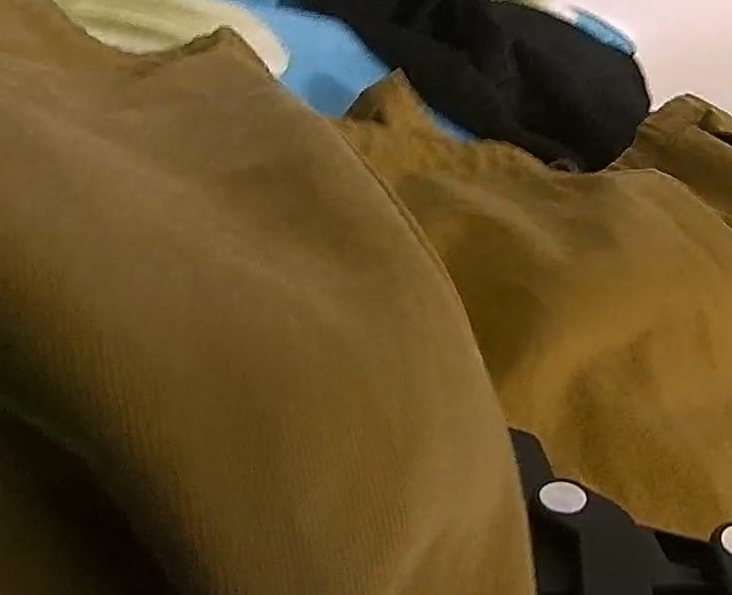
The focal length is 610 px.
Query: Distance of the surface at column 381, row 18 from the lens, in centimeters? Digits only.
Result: 33.3
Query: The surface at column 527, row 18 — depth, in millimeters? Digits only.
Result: 411
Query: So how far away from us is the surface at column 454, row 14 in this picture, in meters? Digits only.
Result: 0.332
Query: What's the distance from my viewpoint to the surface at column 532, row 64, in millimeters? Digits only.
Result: 371
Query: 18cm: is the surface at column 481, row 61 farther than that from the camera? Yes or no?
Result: Yes.
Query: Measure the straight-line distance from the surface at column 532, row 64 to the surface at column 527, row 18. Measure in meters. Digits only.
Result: 0.069
